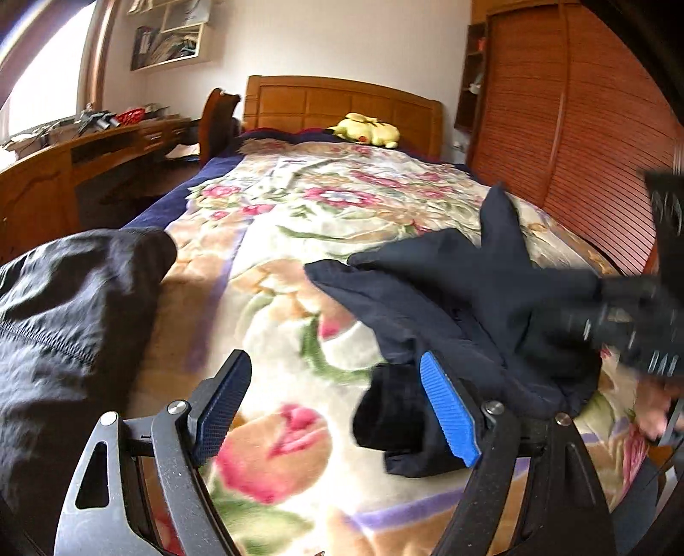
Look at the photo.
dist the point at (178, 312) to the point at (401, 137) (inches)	72
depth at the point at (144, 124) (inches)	35
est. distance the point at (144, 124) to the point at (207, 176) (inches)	30
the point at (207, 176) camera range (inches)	29
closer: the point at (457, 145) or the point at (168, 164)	point at (168, 164)
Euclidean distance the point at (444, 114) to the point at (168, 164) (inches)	76
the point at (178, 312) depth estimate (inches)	10
